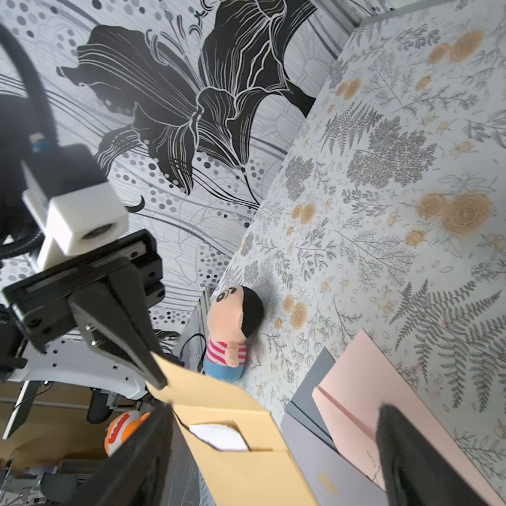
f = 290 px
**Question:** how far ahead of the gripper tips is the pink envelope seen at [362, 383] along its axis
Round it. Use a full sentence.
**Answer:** Ignoring sideways offset, the pink envelope seen at [362, 383] is ahead of the fingertips along the gripper's pointing direction by 17 cm.

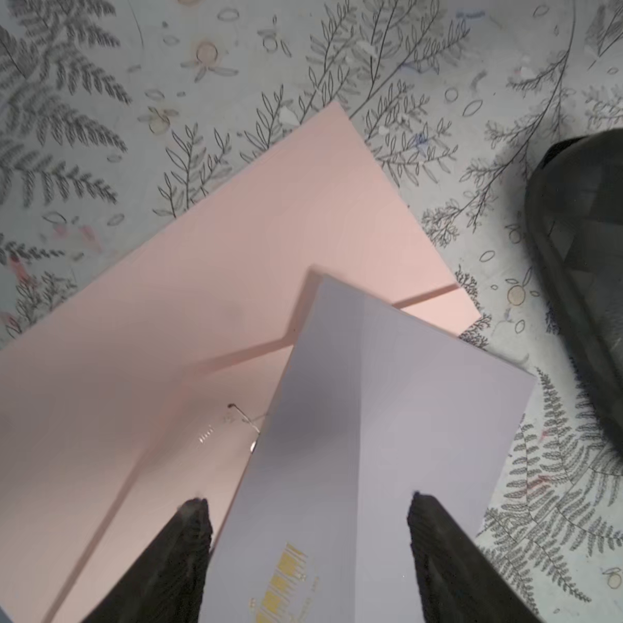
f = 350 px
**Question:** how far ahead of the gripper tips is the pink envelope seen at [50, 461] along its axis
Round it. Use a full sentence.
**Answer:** Ignoring sideways offset, the pink envelope seen at [50, 461] is ahead of the fingertips along the gripper's pointing direction by 4 cm.

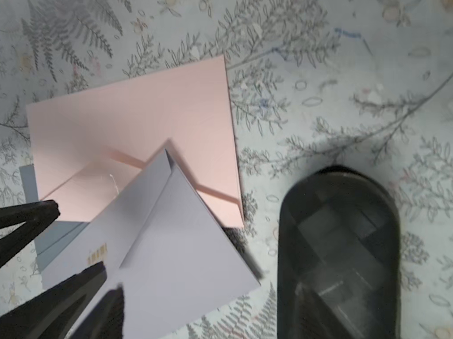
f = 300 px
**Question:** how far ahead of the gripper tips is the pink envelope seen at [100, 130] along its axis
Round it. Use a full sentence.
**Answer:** Ignoring sideways offset, the pink envelope seen at [100, 130] is ahead of the fingertips along the gripper's pointing direction by 17 cm.

